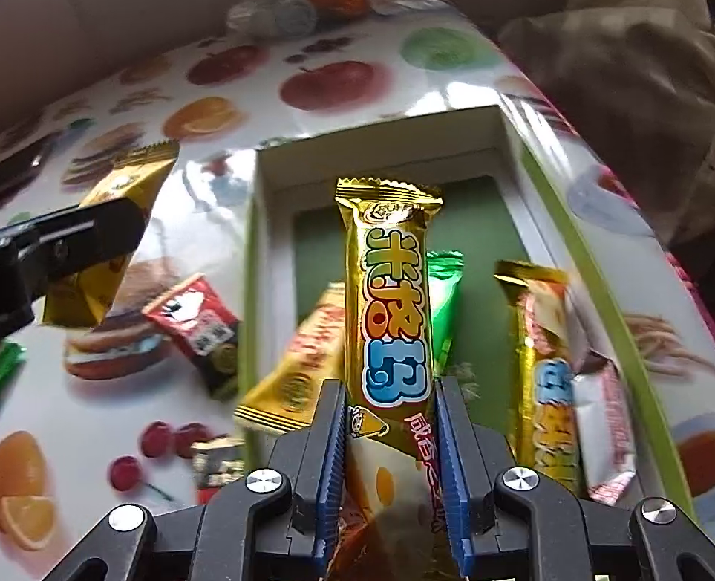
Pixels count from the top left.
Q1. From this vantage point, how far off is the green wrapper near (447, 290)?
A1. Estimated at 20.2 centimetres.

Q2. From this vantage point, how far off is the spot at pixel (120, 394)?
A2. Estimated at 21.8 centimetres.

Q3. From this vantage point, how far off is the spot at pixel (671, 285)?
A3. Estimated at 19.2 centimetres.

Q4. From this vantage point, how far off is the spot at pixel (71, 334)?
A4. Estimated at 24.9 centimetres.

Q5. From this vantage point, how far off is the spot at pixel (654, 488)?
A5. Estimated at 12.9 centimetres.

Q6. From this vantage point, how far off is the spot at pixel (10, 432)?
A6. Estimated at 21.4 centimetres.

